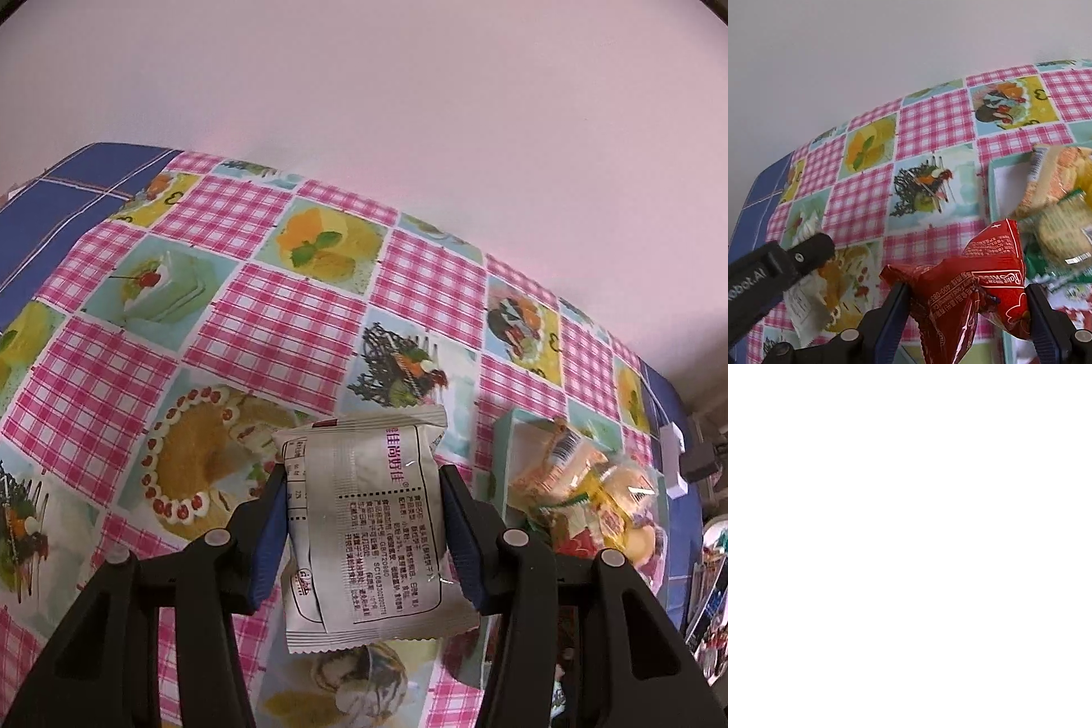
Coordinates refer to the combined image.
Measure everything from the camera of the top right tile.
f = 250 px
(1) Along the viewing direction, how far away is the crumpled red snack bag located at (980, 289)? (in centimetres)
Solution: 8.6 cm.
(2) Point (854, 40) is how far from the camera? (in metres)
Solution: 0.404 m.
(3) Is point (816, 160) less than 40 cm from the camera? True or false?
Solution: False.
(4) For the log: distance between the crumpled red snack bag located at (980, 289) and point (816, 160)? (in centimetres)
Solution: 49.2 cm.
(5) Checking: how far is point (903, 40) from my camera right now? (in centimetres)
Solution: 39.4 cm.
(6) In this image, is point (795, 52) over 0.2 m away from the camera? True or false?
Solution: True.
